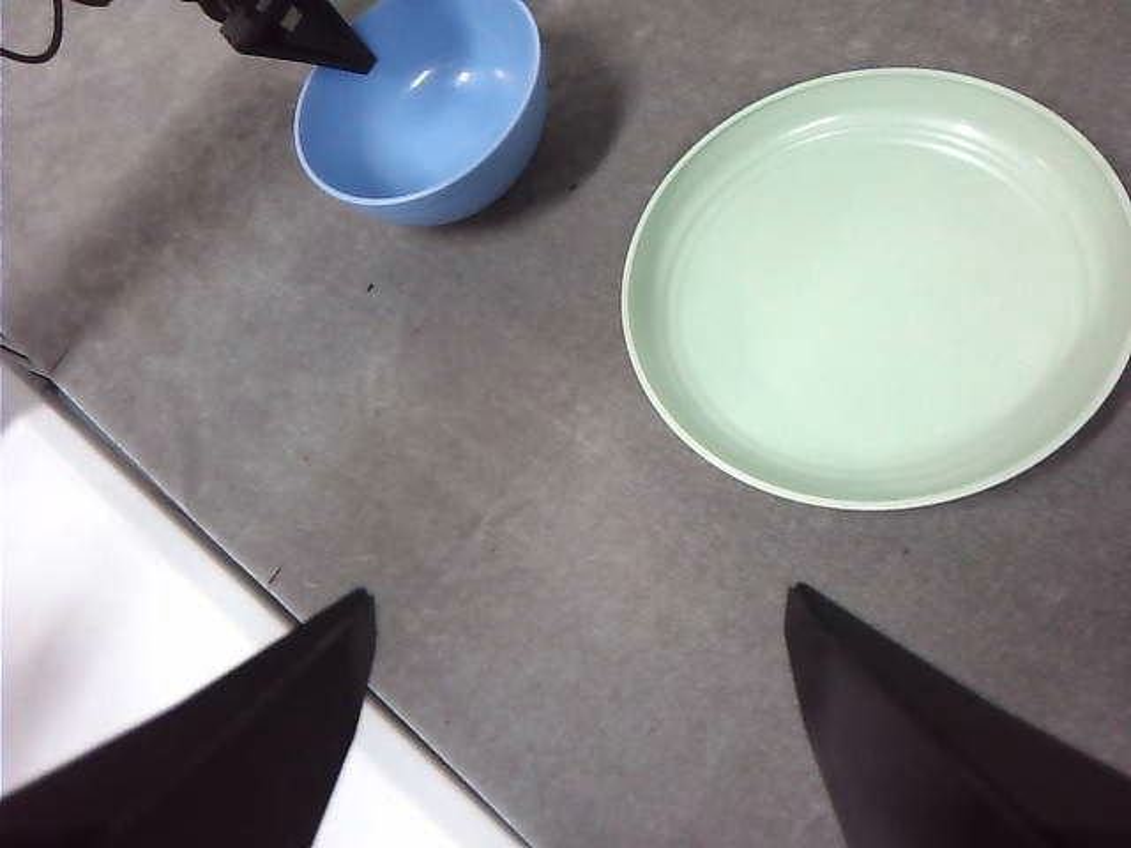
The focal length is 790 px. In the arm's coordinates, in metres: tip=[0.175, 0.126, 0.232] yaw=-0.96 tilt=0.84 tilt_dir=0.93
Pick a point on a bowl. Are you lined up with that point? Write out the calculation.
Bowl: at (433, 124)
Where the gripper would land if it went straight down: (762, 712)
Gap right in the image ~ -0.155 m
Gap up in the image ~ 0.317 m
Image right, in the arm's axes = (cos(yaw), sin(yaw)) = (cos(-0.96), sin(-0.96)) = (0.574, -0.819)
Image up, in the arm's axes = (-sin(yaw), cos(yaw)) = (0.819, 0.574)
Move = gap right * image right + gap up * image up = -0.155 * (0.574, -0.819) + 0.317 * (0.819, 0.574) = (0.171, 0.309) m
Goal = tip + move = (0.175, 0.126) + (0.171, 0.309) = (0.346, 0.435) m
Length of the move = sqrt(0.171**2 + 0.309**2) = 0.353 m
Lined up (within 0.02 m)? 0.353 >= 0.02, so no
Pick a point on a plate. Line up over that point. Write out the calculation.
Plate: at (875, 281)
Where the gripper would land if it went straight down: (762, 712)
Gap right in the image ~ 0.065 m
Gap up in the image ~ 0.177 m
Image right, in the arm's axes = (cos(yaw), sin(yaw)) = (cos(-0.96), sin(-0.96)) = (0.574, -0.819)
Image up, in the arm's axes = (-sin(yaw), cos(yaw)) = (0.819, 0.574)
Move = gap right * image right + gap up * image up = 0.065 * (0.574, -0.819) + 0.177 * (0.819, 0.574) = (0.182, 0.048) m
Goal = tip + move = (0.175, 0.126) + (0.182, 0.048) = (0.357, 0.174) m
Length of the move = sqrt(0.182**2 + 0.048**2) = 0.188 m
Lined up to begin with (within 0.02 m)? 0.188 >= 0.02, so no
